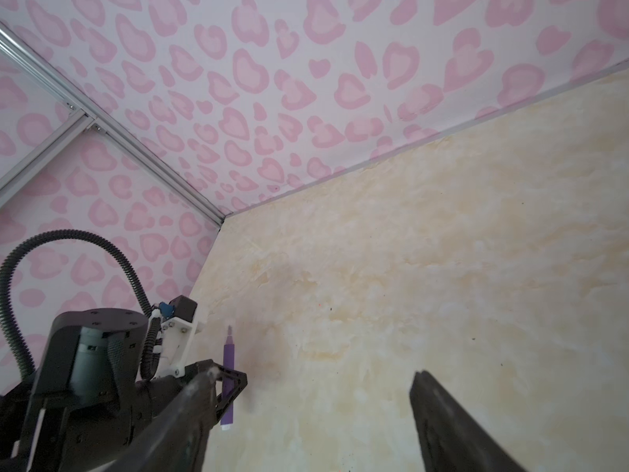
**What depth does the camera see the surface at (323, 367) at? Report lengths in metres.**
0.352 metres

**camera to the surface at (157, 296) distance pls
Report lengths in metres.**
0.692 metres

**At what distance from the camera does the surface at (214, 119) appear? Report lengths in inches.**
23.0 inches

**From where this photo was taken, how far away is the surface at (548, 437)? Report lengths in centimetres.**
21.0 centimetres

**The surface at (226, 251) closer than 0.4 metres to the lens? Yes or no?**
no

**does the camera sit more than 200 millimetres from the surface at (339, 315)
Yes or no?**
yes

